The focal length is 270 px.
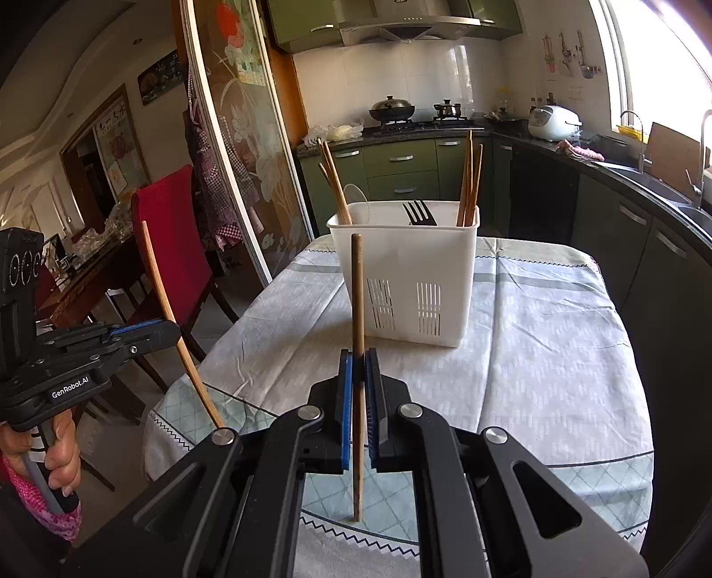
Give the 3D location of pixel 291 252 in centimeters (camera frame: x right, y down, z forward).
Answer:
(-33.7, -22.3, 144.3)

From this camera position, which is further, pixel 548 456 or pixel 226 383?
pixel 226 383

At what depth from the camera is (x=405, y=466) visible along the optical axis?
0.06 metres

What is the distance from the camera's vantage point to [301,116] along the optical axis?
5.946 feet

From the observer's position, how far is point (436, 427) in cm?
6.4

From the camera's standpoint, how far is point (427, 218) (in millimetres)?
279

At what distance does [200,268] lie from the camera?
1.18 m

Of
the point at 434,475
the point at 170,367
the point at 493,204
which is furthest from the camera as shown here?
the point at 493,204

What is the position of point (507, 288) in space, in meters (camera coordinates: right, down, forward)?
(0.233, -0.007, 0.369)

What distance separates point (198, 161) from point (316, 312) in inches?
41.22

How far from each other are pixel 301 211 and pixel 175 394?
1.54 meters

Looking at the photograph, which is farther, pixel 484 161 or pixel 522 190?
pixel 484 161

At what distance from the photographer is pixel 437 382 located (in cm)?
28.1

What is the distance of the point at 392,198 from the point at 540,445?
1774 millimetres

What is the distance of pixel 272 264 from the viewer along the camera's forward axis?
3.868 feet

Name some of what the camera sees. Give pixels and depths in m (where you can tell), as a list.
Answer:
- darker chopstick [358, 294]
- white slotted utensil holder [414, 276]: 0.263 m
- red chair [168, 240]: 0.892 m
- black fork [421, 214]: 0.279 m

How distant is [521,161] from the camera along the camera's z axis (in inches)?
45.14

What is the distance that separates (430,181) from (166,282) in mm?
1631
